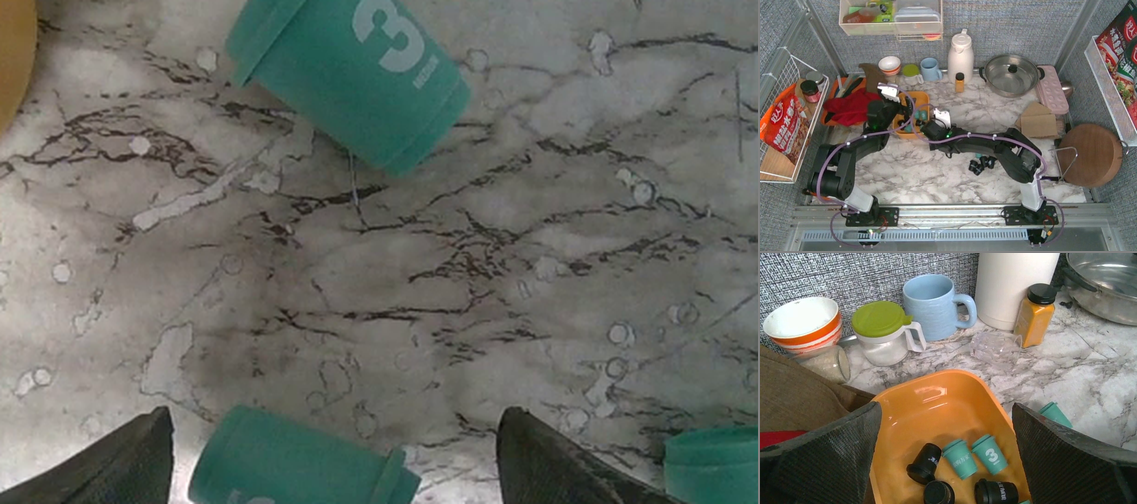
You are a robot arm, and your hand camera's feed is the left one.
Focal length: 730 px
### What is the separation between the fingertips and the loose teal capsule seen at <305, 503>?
0.6 inches

